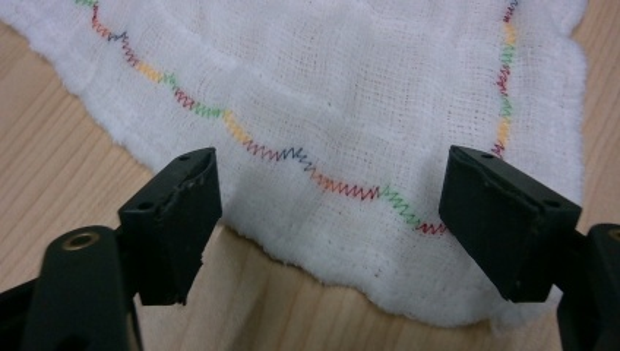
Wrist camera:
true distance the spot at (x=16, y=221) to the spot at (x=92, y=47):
3.0 inches
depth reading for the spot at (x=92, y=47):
5.4 inches
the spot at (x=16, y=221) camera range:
4.4 inches
